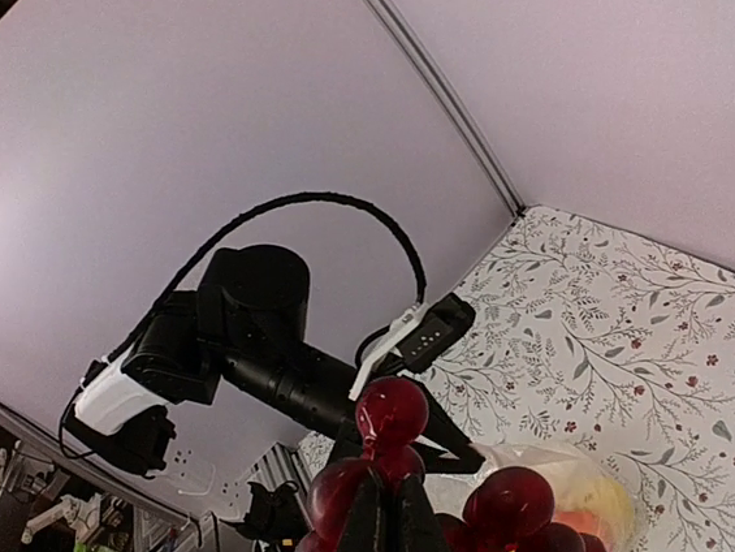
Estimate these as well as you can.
Q: Figure out whether point <540, 41> or point <608, 214> is nearer the camera.
A: point <540, 41>
Q: Is point <240, 461> farther from the camera than point <398, 24>, or is it the other way around?
A: point <240, 461>
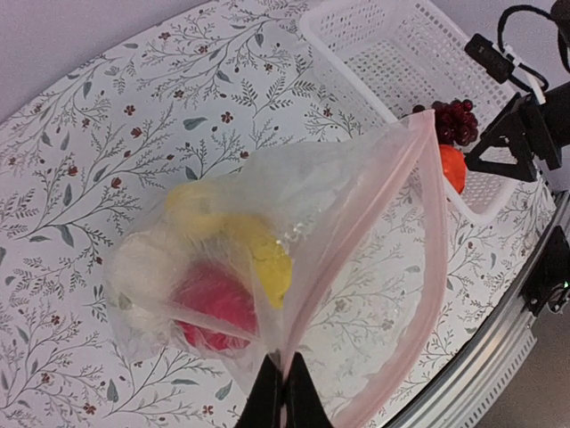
Q: Figure out whether point <480, 332> or point <448, 185> is nearer the camera.
A: point <448, 185>
